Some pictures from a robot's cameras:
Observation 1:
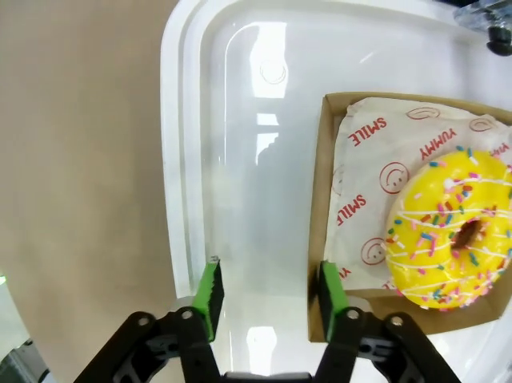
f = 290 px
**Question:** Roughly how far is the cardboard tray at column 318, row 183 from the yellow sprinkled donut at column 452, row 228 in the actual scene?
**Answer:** 72 millimeters

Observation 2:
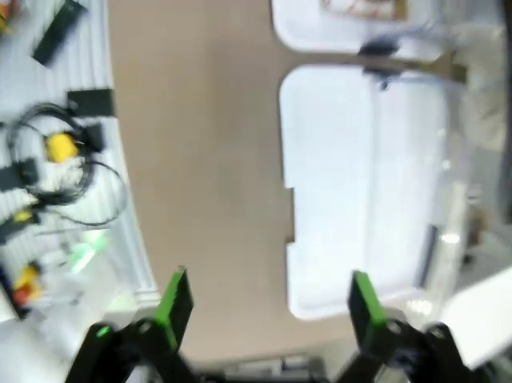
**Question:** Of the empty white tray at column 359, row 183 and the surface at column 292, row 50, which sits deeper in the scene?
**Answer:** The empty white tray at column 359, row 183

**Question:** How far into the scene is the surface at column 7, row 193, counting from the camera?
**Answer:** 519 millimeters

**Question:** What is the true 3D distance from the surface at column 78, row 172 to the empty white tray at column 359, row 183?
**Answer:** 556 millimeters

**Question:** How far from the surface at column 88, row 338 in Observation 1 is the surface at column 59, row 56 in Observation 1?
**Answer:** 255 millimeters

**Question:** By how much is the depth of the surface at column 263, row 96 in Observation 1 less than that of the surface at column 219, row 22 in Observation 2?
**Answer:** 221 millimeters

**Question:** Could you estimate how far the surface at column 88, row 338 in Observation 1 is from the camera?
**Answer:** 232 millimeters

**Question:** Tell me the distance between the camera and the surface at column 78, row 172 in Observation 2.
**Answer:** 535 millimeters

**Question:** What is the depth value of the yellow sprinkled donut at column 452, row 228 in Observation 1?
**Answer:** 118 millimeters

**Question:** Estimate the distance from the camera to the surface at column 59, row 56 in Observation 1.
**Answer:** 150 millimeters

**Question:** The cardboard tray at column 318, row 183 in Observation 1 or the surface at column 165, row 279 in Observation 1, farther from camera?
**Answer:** The surface at column 165, row 279 in Observation 1

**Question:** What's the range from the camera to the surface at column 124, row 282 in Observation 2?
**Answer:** 648 millimeters

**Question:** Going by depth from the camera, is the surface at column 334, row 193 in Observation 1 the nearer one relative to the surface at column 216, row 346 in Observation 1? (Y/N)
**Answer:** Y

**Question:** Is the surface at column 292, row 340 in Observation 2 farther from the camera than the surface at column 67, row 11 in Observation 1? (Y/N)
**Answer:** Y

